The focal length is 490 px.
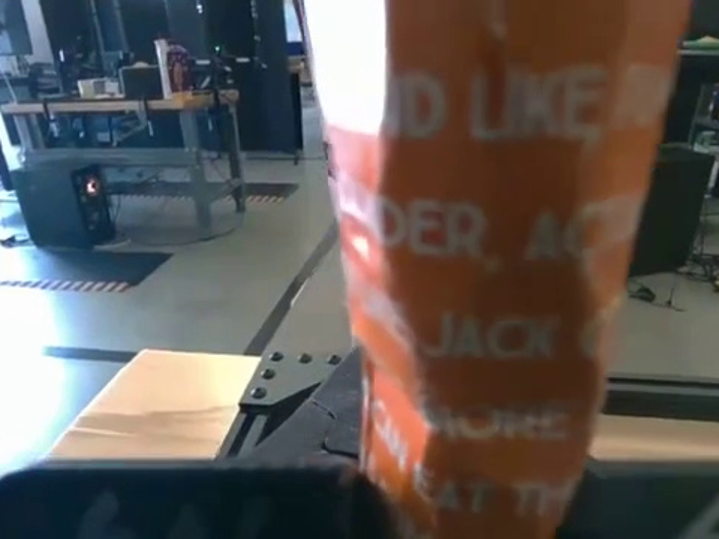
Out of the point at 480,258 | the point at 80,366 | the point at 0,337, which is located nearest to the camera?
the point at 480,258

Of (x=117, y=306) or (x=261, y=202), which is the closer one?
(x=117, y=306)

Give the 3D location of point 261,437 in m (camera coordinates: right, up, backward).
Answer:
(-0.056, -0.096, -0.273)

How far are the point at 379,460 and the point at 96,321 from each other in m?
2.561

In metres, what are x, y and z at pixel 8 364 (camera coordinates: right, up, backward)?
(-1.481, -0.401, -1.975)

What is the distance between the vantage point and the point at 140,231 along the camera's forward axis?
3.395 meters

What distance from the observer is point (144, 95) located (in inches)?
120.90

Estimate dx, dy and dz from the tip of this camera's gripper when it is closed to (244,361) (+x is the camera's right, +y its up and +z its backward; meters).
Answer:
(-0.096, -0.052, -0.264)

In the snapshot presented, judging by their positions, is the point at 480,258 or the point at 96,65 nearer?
the point at 480,258

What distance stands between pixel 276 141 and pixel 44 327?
2.955m

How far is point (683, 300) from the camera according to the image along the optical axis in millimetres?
2310

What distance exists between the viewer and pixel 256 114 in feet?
14.850

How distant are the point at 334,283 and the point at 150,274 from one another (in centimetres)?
109.0

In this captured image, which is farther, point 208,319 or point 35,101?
point 35,101

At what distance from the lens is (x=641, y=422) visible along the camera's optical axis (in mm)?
307

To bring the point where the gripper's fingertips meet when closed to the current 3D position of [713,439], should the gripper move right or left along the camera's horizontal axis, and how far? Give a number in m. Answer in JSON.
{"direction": "right", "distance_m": 0.205}

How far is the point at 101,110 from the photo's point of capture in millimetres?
3116

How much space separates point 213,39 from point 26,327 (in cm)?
242.5

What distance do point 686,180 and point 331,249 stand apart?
1.857m

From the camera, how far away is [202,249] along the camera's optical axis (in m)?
3.068

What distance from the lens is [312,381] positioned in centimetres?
31.3

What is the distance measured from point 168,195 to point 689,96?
160.15 inches

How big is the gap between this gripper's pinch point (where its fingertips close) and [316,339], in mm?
1956

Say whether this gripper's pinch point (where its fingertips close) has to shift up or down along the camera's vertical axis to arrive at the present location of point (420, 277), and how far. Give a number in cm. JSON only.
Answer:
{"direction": "up", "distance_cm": 1.9}

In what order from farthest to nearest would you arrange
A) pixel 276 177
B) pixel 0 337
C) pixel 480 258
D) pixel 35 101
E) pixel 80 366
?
1. pixel 276 177
2. pixel 35 101
3. pixel 0 337
4. pixel 80 366
5. pixel 480 258

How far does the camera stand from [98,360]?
199.0 cm

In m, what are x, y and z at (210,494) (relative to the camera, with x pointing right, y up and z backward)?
(-0.011, -0.017, -0.035)
